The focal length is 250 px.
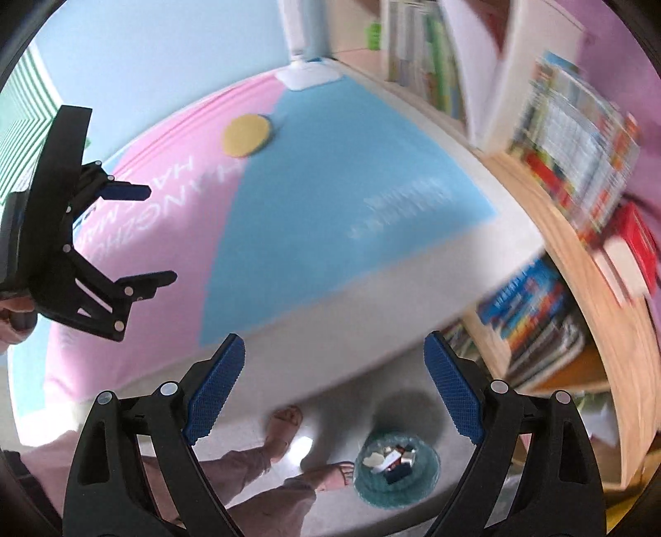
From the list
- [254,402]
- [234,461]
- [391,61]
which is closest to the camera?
[254,402]

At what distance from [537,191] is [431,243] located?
0.230 m

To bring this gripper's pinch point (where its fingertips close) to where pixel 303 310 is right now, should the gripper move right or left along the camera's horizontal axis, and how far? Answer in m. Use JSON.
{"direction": "left", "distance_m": 0.028}

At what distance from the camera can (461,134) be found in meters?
0.314

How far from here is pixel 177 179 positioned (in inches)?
12.75

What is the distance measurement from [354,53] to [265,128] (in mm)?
449

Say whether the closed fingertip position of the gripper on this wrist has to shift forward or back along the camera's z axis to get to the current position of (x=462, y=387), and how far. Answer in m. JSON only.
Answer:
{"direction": "back", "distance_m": 0.057}

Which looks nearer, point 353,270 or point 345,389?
point 353,270

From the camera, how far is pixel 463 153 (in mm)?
293

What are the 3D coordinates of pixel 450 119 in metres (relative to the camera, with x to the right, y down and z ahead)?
(0.192, -0.248, 0.333)

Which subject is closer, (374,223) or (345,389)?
(374,223)

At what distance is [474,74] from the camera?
0.217 metres

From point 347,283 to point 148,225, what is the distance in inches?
11.56

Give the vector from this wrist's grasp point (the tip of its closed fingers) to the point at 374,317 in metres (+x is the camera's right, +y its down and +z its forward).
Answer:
(0.034, 0.005, 0.085)

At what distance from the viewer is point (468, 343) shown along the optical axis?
697 mm

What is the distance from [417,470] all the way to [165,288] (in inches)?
33.80

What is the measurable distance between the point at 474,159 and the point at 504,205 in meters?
0.083

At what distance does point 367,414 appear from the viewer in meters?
0.816

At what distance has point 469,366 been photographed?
80 mm

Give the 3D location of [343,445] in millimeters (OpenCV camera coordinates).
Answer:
(34, 650, 771)

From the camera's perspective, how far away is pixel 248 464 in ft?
1.753

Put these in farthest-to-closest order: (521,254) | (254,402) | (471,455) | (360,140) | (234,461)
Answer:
(471,455)
(234,461)
(360,140)
(521,254)
(254,402)

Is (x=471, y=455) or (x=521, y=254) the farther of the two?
(x=471, y=455)

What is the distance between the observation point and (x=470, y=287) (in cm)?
21.7

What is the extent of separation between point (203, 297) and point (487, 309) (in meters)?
0.566

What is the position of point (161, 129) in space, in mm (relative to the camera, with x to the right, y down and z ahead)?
(-405, -329, 424)

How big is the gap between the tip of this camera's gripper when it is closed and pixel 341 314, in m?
0.089
